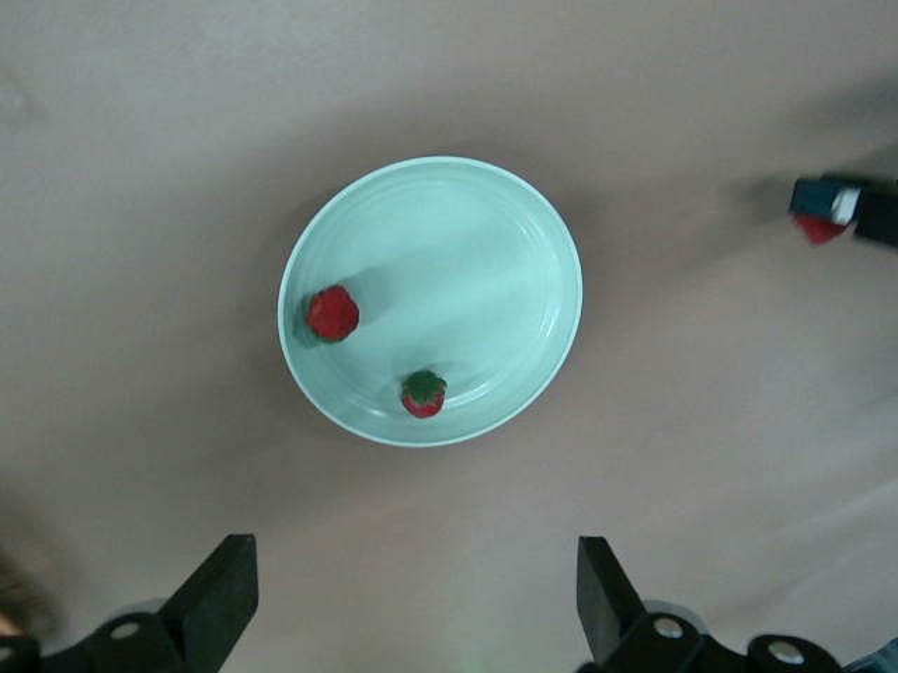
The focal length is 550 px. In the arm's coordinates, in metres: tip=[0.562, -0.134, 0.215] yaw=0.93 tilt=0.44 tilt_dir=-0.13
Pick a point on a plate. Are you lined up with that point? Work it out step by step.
Plate: at (456, 262)
Where the gripper would land: (359, 293)
Offset right in the picture ≈ 0.065 m
Offset up in the picture ≈ 0.013 m
Picture right, in the arm's axes = (cos(yaw), sin(yaw)) = (cos(0.93), sin(0.93)) = (0.598, 0.802)
Picture up, in the arm's axes = (-sin(yaw), cos(yaw)) = (-0.802, 0.598)
Move = offset right · picture right + offset up · picture up = 0.065 · (0.598, 0.802) + 0.013 · (-0.802, 0.598) = (0.028, 0.060) m
New position = tip + move = (0.562, -0.134) + (0.028, 0.060) = (0.590, -0.074) m
Distance to move = √(0.028² + 0.060²) = 0.066 m
Lined up (within 0.02 m)? 0.066 ≥ 0.02, so no
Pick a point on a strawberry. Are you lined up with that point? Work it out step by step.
Strawberry: at (331, 316)
Where the gripper would land: (359, 293)
Offset right in the picture ≈ -0.020 m
Offset up in the picture ≈ -0.004 m
Picture right, in the arm's axes = (cos(yaw), sin(yaw)) = (cos(0.93), sin(0.93)) = (0.598, 0.802)
Picture up, in the arm's axes = (-sin(yaw), cos(yaw)) = (-0.802, 0.598)
Move = offset right · picture right + offset up · picture up = -0.020 · (0.598, 0.802) + (-0.004) · (-0.802, 0.598) = (-0.009, -0.018) m
New position = tip + move = (0.562, -0.134) + (-0.009, -0.018) = (0.553, -0.152) m
Distance to move = √((-0.009)² + (-0.018)²) = 0.02012 m
Lined up (within 0.02 m)? 0.02012 ≥ 0.02, so no
